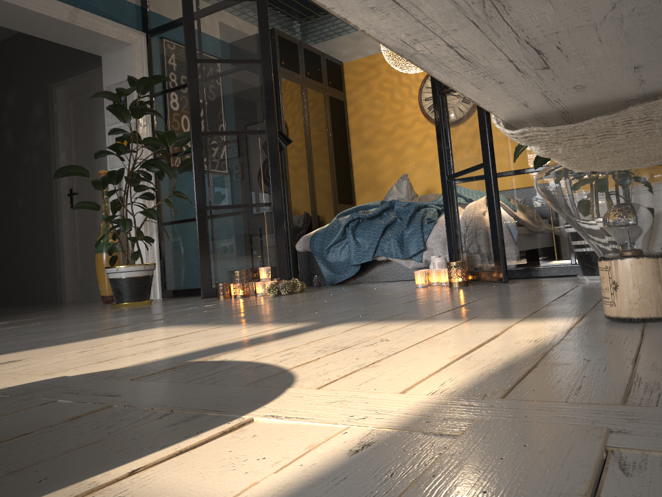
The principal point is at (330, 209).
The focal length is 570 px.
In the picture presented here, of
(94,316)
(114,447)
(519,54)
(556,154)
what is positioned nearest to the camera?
(519,54)

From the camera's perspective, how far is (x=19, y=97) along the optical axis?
6314 mm

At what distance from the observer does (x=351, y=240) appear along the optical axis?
4425 mm

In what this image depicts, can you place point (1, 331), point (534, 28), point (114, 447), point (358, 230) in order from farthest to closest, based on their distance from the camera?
1. point (358, 230)
2. point (1, 331)
3. point (114, 447)
4. point (534, 28)

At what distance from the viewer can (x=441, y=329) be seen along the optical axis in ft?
5.20

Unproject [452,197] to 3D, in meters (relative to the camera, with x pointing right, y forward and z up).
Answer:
(0.76, 3.58, 0.07)

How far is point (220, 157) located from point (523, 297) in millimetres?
2622

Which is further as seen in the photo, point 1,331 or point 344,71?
point 344,71

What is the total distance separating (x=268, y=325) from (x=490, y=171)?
162 cm

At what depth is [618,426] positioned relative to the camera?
66cm

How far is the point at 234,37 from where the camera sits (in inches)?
172

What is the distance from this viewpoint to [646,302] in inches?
54.2

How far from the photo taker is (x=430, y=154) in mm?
6539

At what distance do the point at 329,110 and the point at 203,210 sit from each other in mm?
2934

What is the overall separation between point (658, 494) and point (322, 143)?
19.9 ft

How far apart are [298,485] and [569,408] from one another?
38cm

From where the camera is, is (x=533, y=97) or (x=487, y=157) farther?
(x=487, y=157)

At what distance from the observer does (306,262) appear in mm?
4795

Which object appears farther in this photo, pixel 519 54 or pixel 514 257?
pixel 514 257

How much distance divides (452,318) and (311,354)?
0.61 m

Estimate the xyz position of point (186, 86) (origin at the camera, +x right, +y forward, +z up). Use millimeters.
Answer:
(-1229, 4865, 1045)

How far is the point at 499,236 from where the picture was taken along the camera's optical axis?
3044mm

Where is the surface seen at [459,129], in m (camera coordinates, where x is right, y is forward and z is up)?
(0.77, 3.43, 0.48)
